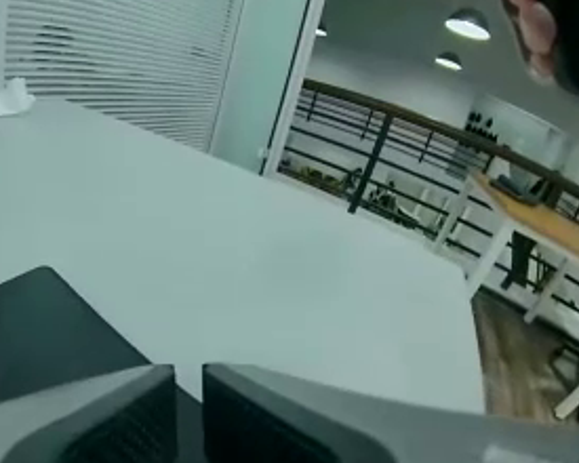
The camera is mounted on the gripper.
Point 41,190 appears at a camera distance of 10.8 inches.
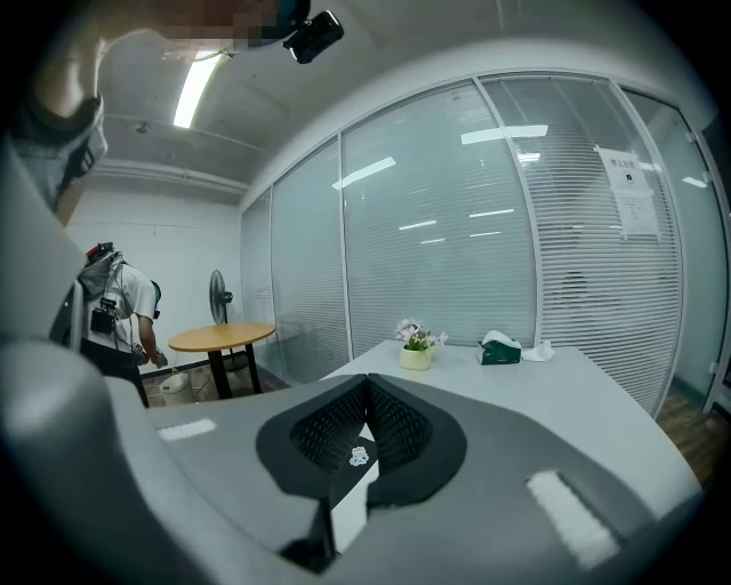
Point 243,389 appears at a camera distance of 65.1 inches.
